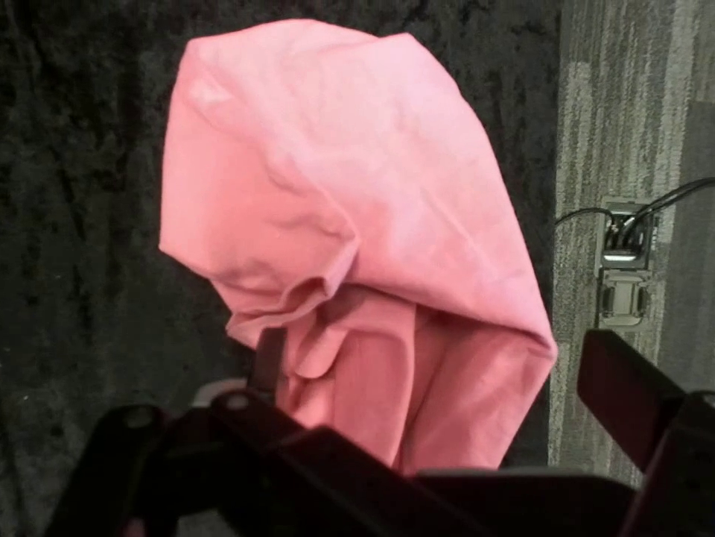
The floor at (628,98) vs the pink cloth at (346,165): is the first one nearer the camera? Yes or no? no
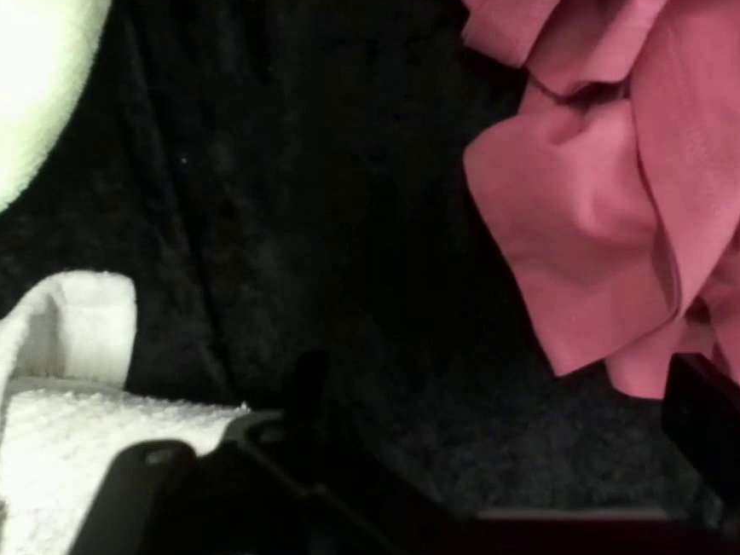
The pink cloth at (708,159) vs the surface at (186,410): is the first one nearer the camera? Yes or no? yes
